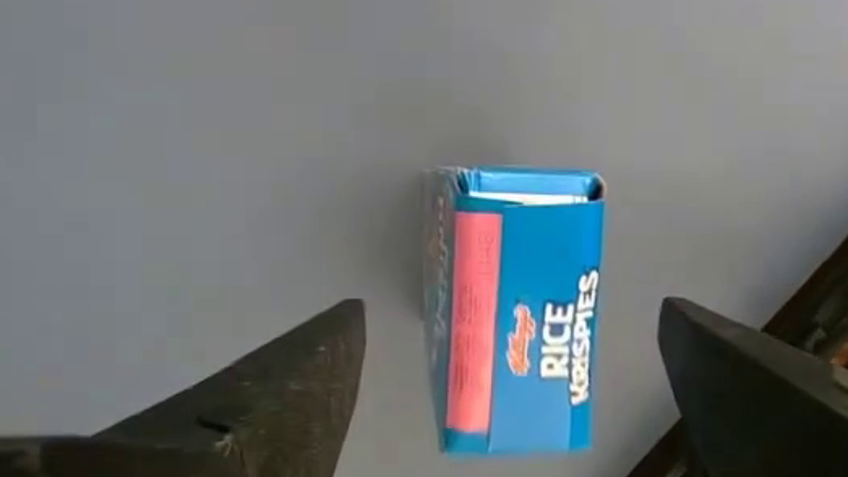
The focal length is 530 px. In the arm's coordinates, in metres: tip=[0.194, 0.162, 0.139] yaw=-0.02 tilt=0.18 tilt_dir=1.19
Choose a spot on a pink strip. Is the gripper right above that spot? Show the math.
Pink strip: at (480, 226)
Going straight down, the gripper lands at: (511, 294)
Gap right in the image: about -0.007 m
Gap up in the image: about 0.017 m
Image right, in the arm's axes = (cos(yaw), sin(yaw)) = (cos(-0.02), sin(-0.02)) = (1.000, -0.020)
Image up, in the arm's axes = (-sin(yaw), cos(yaw)) = (0.020, 1.000)
Move = gap right * image right + gap up * image up = -0.007 * (1.000, -0.020) + 0.017 * (0.020, 1.000) = (-0.007, 0.017) m
Goal = tip + move = (0.194, 0.162) + (-0.007, 0.017) = (0.187, 0.179) m
Distance to move = sqrt((-0.007)^2 + 0.017^2) = 0.018 m
Lined up (within 0.02 m)? 0.018 < 0.02, so yes
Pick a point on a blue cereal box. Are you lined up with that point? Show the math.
Blue cereal box: at (513, 216)
Going straight down, the gripper lands at: (511, 294)
Gap right in the image: about 0.000 m
Gap up in the image: about 0.019 m
Image right, in the arm's axes = (cos(yaw), sin(yaw)) = (cos(-0.02), sin(-0.02)) = (1.000, -0.020)
Image up, in the arm's axes = (-sin(yaw), cos(yaw)) = (0.020, 1.000)
Move = gap right * image right + gap up * image up = 0.000 * (1.000, -0.020) + 0.019 * (0.020, 1.000) = (0.000, 0.019) m
Goal = tip + move = (0.194, 0.162) + (0.000, 0.019) = (0.194, 0.181) m
Distance to move = sqrt(0.000^2 + 0.019^2) = 0.019 m
Lined up (within 0.02 m)? 0.019 < 0.02, so yes
